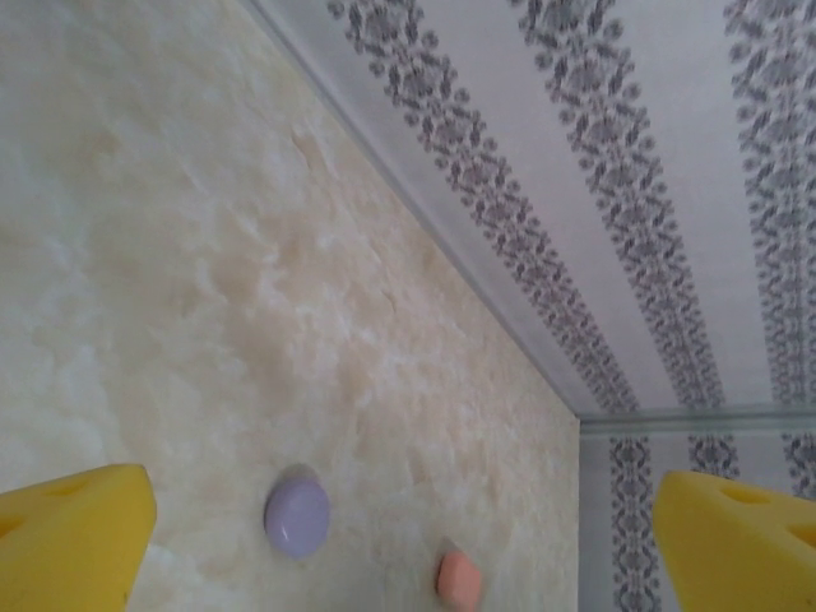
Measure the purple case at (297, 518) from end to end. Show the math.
Actual size ≈ 5.0 cm
Endpoints: (297, 477), (297, 557)
Size in pixels = 557 - 477 = 80 px
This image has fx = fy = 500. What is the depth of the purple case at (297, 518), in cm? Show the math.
Distance = focal length * actual size / size in pixels = 500 * 5.0 / 80 = 31.2 cm
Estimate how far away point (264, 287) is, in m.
0.359
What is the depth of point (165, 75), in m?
0.318
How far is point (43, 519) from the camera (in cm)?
7.0
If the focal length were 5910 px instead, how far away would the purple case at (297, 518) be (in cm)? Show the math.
Distance = focal length * actual size / size in pixels = 5910 * 5.0 / 80 = 369.4 cm
